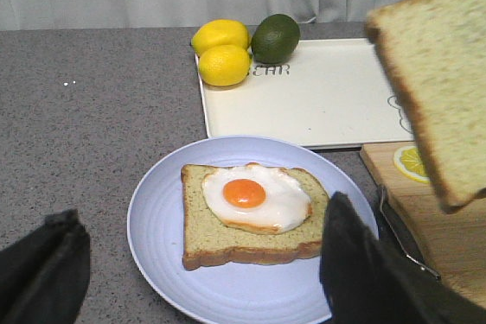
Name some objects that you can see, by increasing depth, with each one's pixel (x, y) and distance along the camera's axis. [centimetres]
fried egg: [256, 198], 39.3 cm
lemon slice: [406, 159], 46.5 cm
yellow lemon: [227, 65], 57.3 cm
white tray: [329, 93], 59.7 cm
yellow lemon: [217, 32], 61.3 cm

